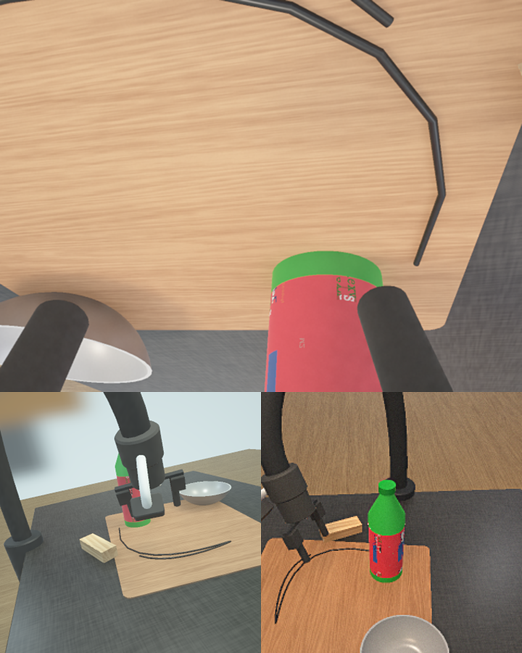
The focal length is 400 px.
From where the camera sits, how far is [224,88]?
144 mm

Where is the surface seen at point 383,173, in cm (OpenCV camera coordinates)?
(5.3, -1.0, 17.3)

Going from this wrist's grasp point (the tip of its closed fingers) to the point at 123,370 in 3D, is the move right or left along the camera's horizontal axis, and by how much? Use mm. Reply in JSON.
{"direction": "left", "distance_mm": 111}

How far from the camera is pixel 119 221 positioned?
0.220 meters

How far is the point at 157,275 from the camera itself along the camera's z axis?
0.885ft

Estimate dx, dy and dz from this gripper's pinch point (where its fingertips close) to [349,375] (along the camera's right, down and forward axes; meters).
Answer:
(0.052, 0.053, 0.077)

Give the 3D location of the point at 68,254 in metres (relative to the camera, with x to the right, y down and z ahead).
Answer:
(-0.122, 0.037, 0.255)

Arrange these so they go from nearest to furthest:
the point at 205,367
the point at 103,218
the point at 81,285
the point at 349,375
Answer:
the point at 349,375 → the point at 103,218 → the point at 81,285 → the point at 205,367

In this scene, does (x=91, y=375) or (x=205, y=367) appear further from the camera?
(x=205, y=367)

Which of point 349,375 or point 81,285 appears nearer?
point 349,375

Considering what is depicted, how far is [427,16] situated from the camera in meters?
0.118

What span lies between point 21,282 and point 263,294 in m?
0.179

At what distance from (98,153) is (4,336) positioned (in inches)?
9.74

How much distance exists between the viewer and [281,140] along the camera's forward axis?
162 mm

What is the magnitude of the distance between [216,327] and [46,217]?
0.573ft

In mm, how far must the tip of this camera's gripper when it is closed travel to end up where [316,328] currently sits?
105

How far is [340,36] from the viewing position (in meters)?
0.121

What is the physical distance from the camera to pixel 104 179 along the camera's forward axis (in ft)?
0.627

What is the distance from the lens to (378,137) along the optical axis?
157 mm

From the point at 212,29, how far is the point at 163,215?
0.366ft

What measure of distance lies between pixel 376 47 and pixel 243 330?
0.931ft

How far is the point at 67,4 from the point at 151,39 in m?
0.026

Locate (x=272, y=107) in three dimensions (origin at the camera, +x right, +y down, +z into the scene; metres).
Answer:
(0.004, -0.033, 0.149)

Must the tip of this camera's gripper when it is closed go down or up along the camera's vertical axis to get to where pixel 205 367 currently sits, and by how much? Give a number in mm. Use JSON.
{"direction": "down", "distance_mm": 165}

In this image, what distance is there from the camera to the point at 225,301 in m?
0.296

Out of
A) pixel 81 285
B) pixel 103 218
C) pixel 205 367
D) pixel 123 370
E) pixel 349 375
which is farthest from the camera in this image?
pixel 205 367
